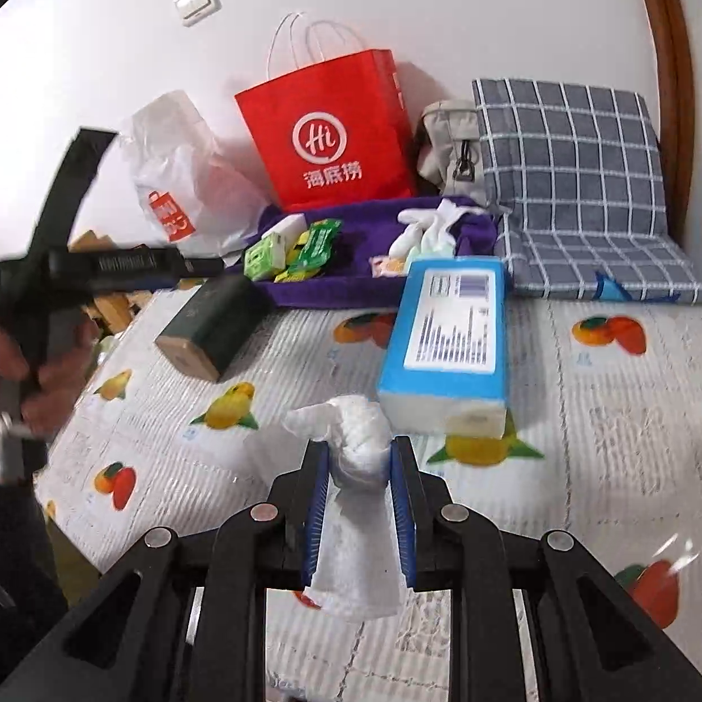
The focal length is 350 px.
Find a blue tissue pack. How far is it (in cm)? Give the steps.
Location: (452, 335)
Opposite edges: (388, 344), (507, 347)
Size in pixels = √((507 − 388)² + (347 − 344)²) = 119 px
True size ≈ 8.8 cm
Depth = focal length × true size ÷ size in pixels = 350 × 8.8 ÷ 119 = 25.9 cm
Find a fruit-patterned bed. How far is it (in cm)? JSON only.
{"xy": [636, 425], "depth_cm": 21.1}
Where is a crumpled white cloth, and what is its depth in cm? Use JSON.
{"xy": [358, 471], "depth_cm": 12.0}
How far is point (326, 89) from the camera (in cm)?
38.3
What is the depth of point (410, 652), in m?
0.159
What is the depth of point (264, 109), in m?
0.420
